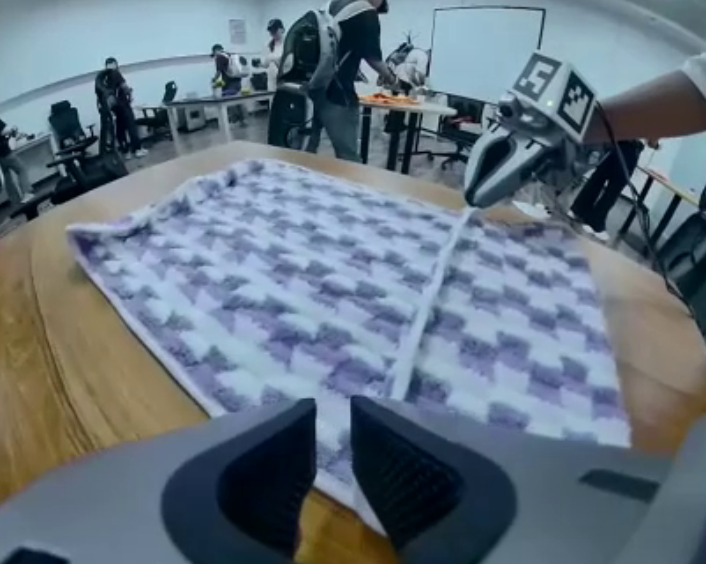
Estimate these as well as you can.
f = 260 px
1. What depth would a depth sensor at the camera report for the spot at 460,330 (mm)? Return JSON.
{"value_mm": 201}
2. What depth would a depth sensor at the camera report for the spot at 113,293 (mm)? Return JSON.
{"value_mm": 197}
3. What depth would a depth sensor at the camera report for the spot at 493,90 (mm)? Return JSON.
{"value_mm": 2187}
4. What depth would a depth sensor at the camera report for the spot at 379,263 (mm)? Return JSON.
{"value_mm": 267}
